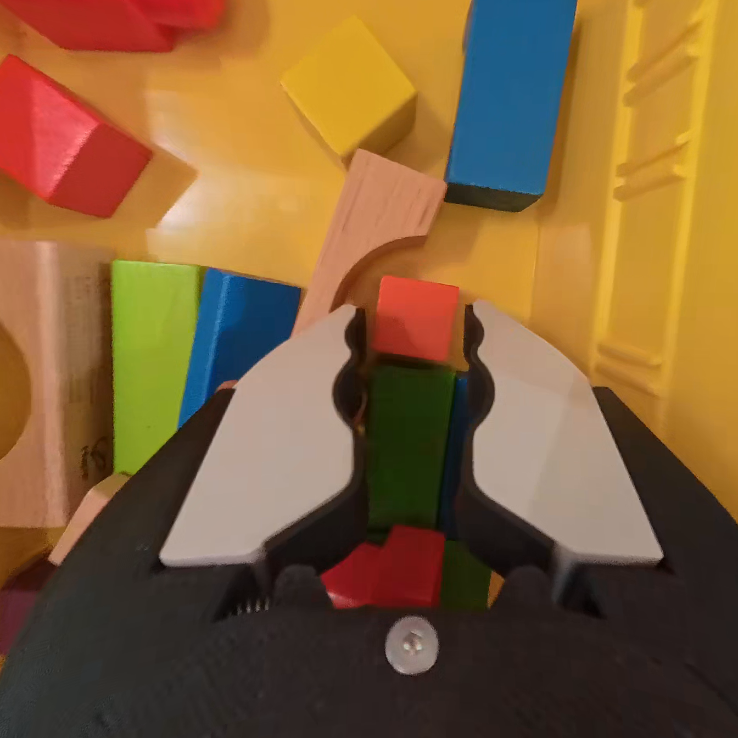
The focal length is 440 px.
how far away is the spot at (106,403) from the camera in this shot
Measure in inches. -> 6.7 inches
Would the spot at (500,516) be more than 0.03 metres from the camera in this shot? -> yes
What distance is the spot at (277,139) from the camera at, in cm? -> 15.8 centimetres
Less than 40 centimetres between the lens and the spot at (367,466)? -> yes
